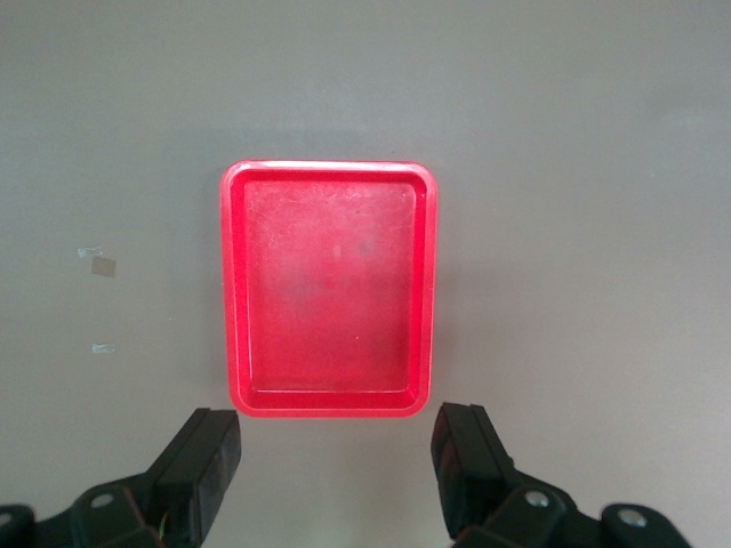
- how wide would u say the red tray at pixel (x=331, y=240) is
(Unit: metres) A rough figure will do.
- 0.26m.
